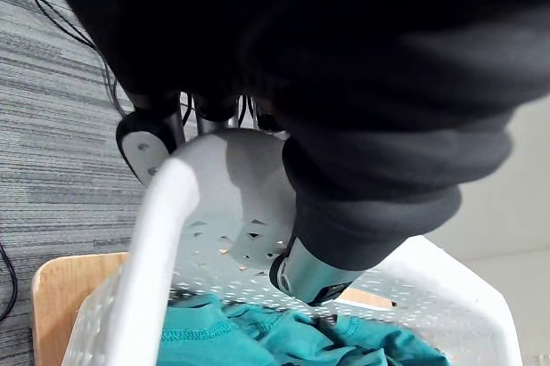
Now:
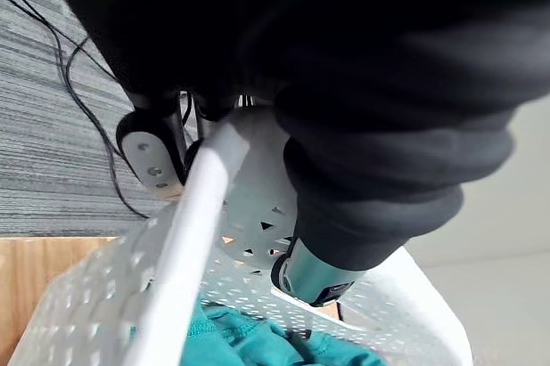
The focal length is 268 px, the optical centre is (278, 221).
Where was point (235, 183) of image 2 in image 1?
moved
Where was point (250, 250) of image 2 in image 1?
moved
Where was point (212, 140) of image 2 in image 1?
moved
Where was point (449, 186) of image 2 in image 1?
on the gripper
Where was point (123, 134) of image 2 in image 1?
on the gripper
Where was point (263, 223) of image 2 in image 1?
moved
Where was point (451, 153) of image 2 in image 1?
on the gripper
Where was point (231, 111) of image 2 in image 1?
on the gripper
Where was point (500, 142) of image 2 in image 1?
on the gripper
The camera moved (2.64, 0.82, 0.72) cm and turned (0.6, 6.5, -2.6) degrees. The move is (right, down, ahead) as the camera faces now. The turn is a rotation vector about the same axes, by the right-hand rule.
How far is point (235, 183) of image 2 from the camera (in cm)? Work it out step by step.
Match in image 1: it moved, so can't triangulate
Depth by eye ≈ 7.9 cm
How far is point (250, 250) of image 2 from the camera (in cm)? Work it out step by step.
Match in image 1: it moved, so can't triangulate
Depth by eye ≈ 11.2 cm
